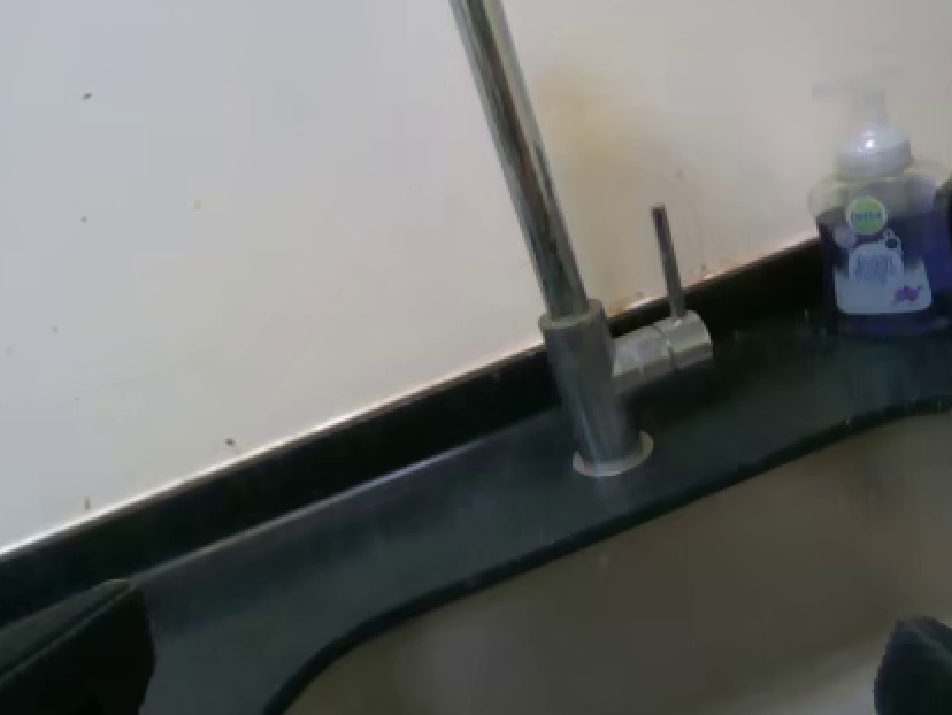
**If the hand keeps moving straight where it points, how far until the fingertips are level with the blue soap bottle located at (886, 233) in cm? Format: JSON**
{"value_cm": 30.9}

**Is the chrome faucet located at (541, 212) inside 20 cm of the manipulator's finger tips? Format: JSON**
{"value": false}

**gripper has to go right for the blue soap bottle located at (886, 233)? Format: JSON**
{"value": true}

